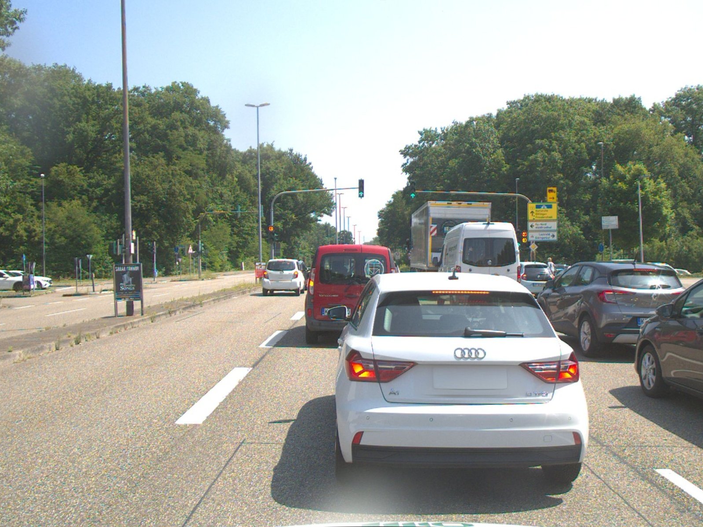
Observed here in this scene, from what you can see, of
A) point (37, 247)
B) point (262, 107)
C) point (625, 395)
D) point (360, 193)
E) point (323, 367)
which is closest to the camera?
point (625, 395)

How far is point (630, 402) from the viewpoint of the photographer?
776 centimetres

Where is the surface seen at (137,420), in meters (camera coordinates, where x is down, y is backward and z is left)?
(1.43, -6.86, 2.04)

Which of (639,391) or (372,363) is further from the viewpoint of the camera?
(639,391)

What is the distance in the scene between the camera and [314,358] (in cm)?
1115

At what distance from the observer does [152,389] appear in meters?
8.48

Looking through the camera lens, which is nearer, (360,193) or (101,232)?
(360,193)

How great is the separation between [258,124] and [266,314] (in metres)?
24.6

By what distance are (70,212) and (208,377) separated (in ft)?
234

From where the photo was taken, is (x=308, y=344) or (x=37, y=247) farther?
(x=37, y=247)

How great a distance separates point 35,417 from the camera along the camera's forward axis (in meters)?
6.97

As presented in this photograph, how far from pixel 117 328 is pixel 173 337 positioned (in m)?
1.41

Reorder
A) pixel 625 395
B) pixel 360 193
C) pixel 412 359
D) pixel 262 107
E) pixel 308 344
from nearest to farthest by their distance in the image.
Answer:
pixel 412 359 → pixel 625 395 → pixel 308 344 → pixel 262 107 → pixel 360 193

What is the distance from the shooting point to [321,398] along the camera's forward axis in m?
7.88

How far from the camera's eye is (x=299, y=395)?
807cm

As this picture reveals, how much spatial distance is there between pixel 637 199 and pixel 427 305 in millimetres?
45695

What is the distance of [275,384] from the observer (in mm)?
8795

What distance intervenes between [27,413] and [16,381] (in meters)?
1.97

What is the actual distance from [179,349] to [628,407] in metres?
7.58

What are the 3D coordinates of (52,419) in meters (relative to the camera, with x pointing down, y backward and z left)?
(1.40, -6.83, 2.82)

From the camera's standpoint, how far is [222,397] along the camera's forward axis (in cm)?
802

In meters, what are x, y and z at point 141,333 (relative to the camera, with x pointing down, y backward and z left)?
(1.37, -14.74, 4.30)

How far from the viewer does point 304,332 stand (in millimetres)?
15188
